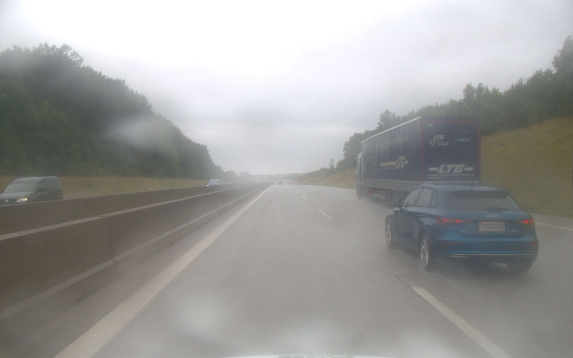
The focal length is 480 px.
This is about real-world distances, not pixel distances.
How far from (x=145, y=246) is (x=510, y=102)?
15.9m

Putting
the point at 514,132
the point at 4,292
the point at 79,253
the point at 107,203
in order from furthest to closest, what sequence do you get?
1. the point at 514,132
2. the point at 107,203
3. the point at 79,253
4. the point at 4,292

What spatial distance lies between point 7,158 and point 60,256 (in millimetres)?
69466

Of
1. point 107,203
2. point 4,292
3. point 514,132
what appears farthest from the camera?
point 514,132

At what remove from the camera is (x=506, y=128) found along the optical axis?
19.2 meters

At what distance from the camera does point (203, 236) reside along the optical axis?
12.5 meters

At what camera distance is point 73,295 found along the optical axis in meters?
5.64

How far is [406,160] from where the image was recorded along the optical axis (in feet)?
64.2

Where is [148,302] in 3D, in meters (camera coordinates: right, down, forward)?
(-1.76, 1.49, 5.96)

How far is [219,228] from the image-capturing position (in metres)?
14.3

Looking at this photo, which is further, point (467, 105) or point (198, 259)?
point (467, 105)

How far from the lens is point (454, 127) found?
63.9 ft

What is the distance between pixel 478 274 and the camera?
5.96 meters

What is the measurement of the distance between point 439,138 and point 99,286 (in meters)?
15.7

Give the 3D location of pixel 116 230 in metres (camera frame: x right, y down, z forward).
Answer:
(-2.67, 0.79, 7.35)

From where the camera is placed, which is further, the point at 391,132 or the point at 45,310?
the point at 391,132

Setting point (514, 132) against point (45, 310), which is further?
point (514, 132)

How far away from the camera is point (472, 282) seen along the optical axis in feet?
19.8

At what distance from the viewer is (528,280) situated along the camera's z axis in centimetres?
588

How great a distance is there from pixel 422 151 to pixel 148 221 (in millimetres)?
13171

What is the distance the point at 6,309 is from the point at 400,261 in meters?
6.47

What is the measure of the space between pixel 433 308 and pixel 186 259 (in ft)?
15.5

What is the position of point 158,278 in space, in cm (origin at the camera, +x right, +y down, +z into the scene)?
(-200, 147, 724)
